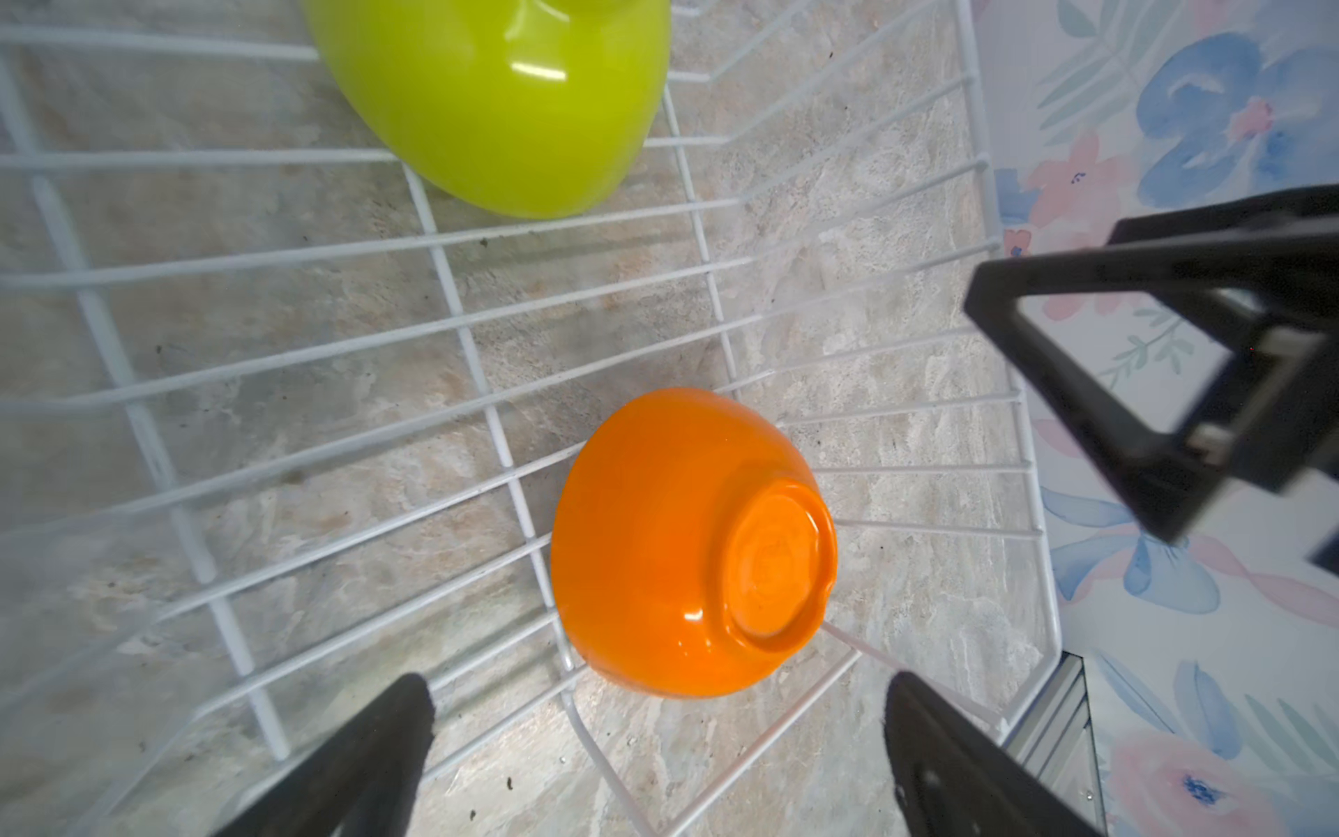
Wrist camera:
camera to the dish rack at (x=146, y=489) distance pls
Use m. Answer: 0.133m
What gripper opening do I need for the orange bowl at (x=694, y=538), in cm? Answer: 9.7cm
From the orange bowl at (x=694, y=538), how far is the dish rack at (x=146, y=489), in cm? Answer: 15.7cm
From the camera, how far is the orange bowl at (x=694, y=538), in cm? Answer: 14.1cm
